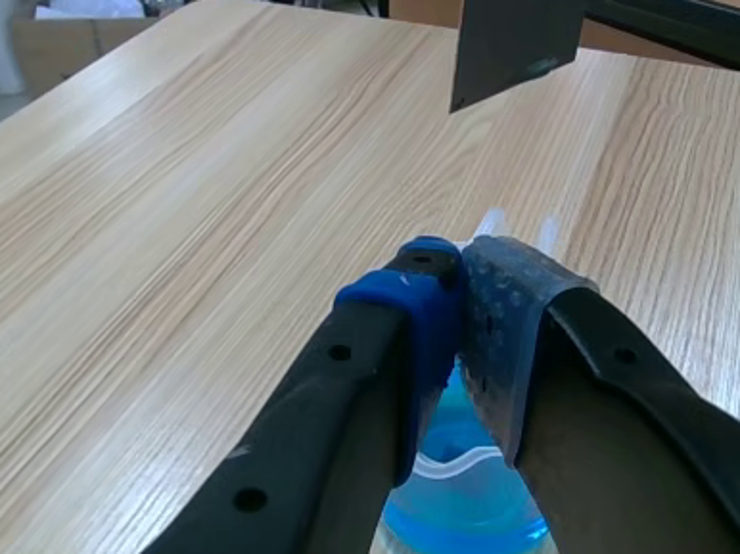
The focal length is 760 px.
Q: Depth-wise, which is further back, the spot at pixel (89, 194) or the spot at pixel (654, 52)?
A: the spot at pixel (654, 52)
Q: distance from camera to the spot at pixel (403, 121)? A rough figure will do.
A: 52 centimetres
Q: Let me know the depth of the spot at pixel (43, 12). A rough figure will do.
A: 205 centimetres
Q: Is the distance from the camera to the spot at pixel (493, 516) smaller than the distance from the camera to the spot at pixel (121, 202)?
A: yes
